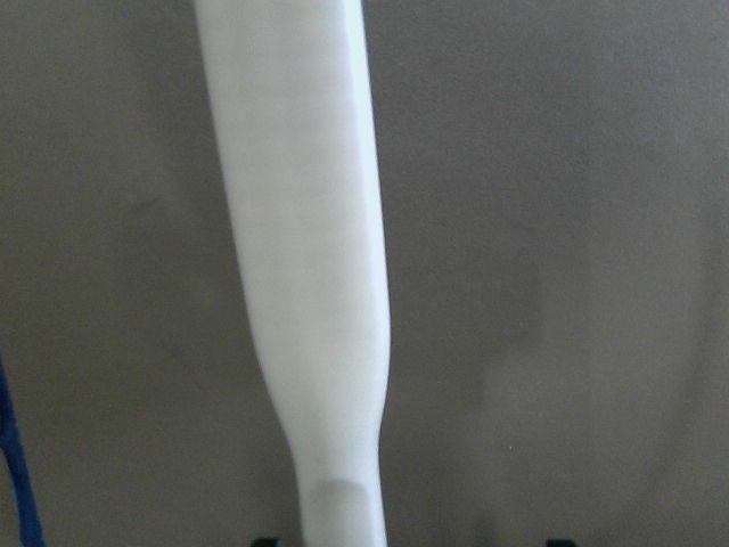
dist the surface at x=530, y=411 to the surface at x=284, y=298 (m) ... 0.11
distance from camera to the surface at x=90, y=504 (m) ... 0.22
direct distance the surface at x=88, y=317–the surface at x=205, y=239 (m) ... 0.06
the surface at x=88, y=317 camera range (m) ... 0.20
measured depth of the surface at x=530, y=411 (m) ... 0.21
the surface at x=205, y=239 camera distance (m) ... 0.20
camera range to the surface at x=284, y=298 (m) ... 0.18
